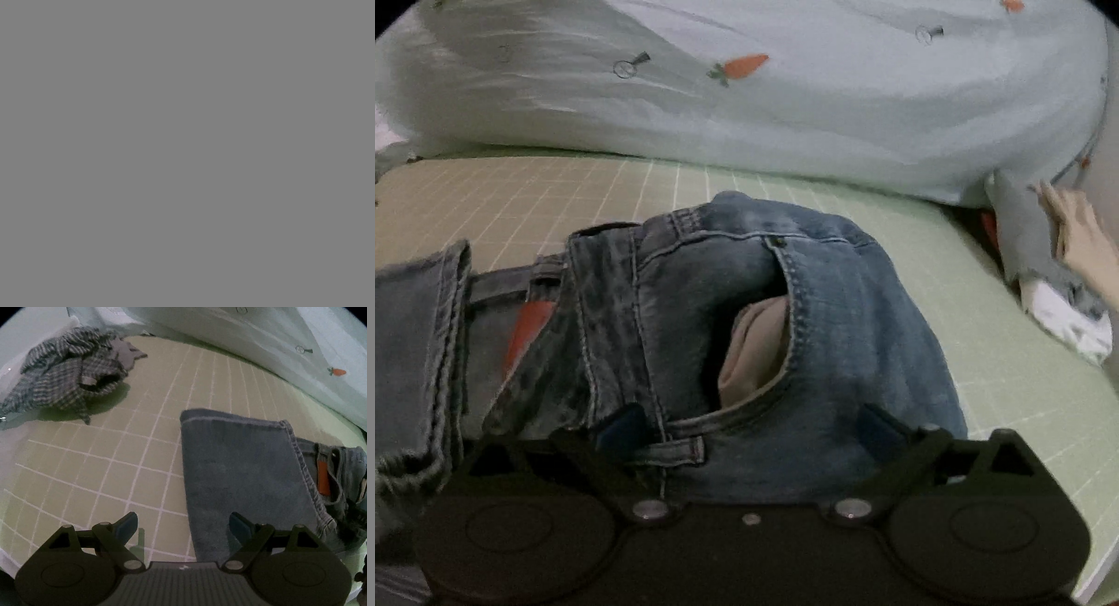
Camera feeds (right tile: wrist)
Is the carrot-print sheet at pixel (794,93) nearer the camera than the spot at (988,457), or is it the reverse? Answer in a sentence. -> Comparing how far the carrot-print sheet at pixel (794,93) and the spot at (988,457) are from the camera, the nearer is the spot at (988,457).
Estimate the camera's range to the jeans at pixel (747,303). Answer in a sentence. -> The camera sees the jeans at pixel (747,303) at a depth of 159 mm.
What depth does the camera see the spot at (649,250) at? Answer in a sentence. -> The range from the camera to the spot at (649,250) is 164 mm.
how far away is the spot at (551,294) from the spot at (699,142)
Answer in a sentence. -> Taking depth into account, the spot at (699,142) and the spot at (551,294) are 309 mm apart.
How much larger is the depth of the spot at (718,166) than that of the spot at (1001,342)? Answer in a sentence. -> Measured from the camera, the spot at (718,166) sits behind the spot at (1001,342) by 125 mm.
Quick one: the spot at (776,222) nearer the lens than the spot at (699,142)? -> yes
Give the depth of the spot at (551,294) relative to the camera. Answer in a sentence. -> The z-distance from the camera to the spot at (551,294) is 186 mm.
